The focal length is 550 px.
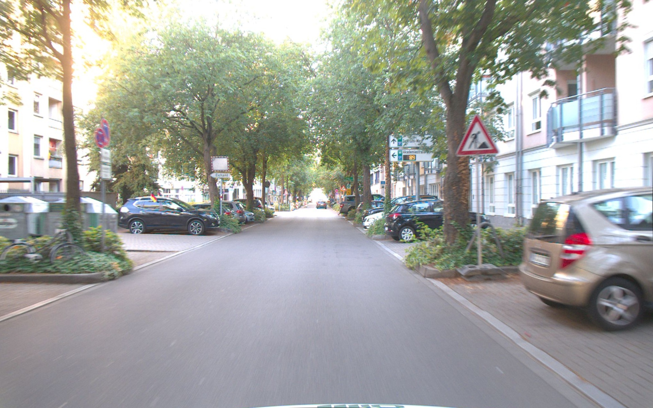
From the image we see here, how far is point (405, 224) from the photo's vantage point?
67.1 ft

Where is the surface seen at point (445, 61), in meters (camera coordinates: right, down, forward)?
(2.17, -2.54, 10.52)

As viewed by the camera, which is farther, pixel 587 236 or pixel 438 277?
pixel 438 277

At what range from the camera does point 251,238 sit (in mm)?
23166

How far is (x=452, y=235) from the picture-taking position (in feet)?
37.8

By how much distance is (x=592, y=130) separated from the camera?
17.0 meters

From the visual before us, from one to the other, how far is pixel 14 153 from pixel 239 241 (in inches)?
885

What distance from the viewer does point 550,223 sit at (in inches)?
290

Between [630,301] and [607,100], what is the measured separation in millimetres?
11923

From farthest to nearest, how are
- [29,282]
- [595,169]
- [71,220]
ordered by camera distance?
[595,169] > [71,220] > [29,282]

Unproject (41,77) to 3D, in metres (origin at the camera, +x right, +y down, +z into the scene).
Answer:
(-6.93, -2.80, 13.08)

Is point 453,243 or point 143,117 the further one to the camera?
point 143,117

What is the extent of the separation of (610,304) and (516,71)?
545 cm

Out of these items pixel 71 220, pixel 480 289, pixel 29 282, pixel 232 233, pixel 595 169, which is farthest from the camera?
pixel 232 233

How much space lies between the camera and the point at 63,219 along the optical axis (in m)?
14.0

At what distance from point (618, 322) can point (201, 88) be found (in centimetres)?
2123

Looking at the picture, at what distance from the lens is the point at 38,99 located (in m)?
39.2

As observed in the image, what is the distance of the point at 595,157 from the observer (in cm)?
1781

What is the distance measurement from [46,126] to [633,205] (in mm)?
40788

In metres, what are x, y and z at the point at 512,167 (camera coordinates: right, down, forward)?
(8.37, -1.48, 25.49)

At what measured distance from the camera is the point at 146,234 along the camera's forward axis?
2467 cm

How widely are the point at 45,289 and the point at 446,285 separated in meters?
7.37

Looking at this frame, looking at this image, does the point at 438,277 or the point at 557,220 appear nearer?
the point at 557,220
